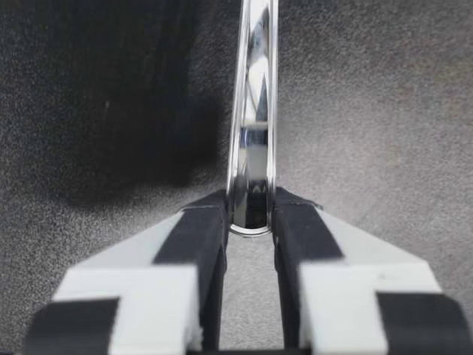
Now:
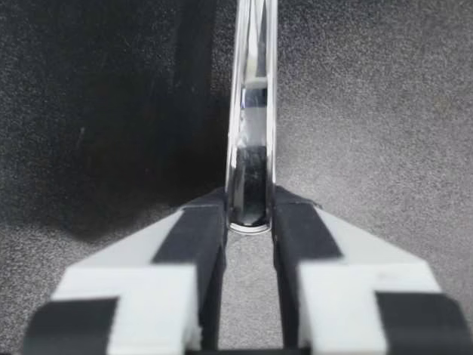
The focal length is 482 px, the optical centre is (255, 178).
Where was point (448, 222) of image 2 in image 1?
[448, 172]
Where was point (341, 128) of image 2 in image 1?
[338, 89]
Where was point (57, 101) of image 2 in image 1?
[83, 80]
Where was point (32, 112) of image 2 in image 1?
[63, 90]
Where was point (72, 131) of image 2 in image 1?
[98, 105]
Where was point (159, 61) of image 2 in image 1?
[169, 38]
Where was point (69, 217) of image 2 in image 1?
[100, 183]
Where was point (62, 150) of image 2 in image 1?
[90, 124]
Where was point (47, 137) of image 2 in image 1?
[77, 112]
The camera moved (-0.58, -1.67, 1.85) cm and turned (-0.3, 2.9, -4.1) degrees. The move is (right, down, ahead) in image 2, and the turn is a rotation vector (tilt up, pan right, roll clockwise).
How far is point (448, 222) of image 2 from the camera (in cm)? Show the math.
Match in image 1: (448, 172)
Lens distortion: small
Corrected for the turn = (448, 172) rotated by (0.3, -2.9, 4.1) degrees = (420, 182)
Disparity in y = 182 − 222 = -40 px
Pixels from centre = 182 − 178 = 4 px
Depth = (focal length × move down − pixels from centre × move ahead) / disparity = (482 × (-1.67) − 4 × 1.85) / (-40) = (-804.94 − 7.4) / (-40) = -812.34 / (-40) = 20.3 cm
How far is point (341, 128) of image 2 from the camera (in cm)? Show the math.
Match in image 1: (338, 89)
Lens distortion: small
Corrected for the turn = (338, 89) rotated by (0.3, -2.9, 4.1) degrees = (319, 92)
Disparity in y = 92 − 128 = -36 px
Pixels from centre = 92 − 178 = -86 px
Depth = (focal length × move down − pixels from centre × move ahead) / disparity = (482 × (-1.67) − (-86) × 1.85) / (-36) = (-804.94 − (-159.1)) / (-36) = -645.84 / (-36) = 17.9 cm
